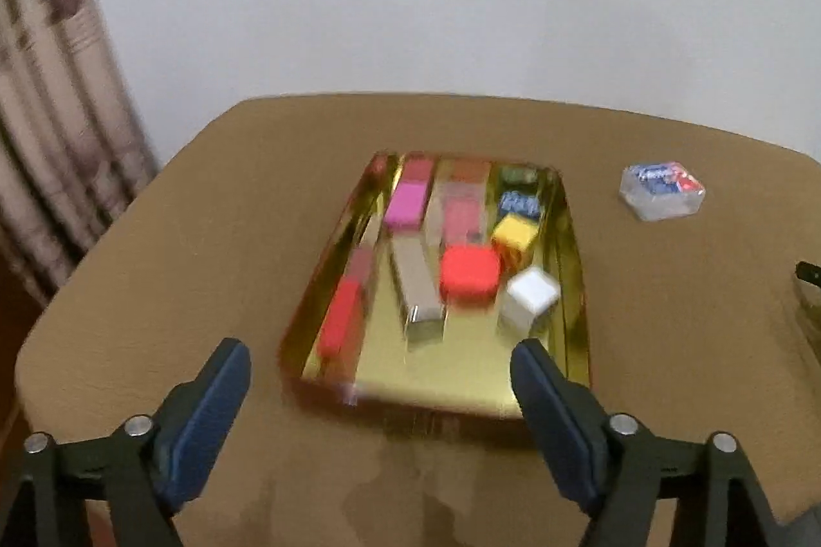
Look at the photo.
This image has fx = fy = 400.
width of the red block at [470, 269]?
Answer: I'd say 4.7 centimeters.
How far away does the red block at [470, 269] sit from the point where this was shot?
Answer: Around 30.2 centimeters.
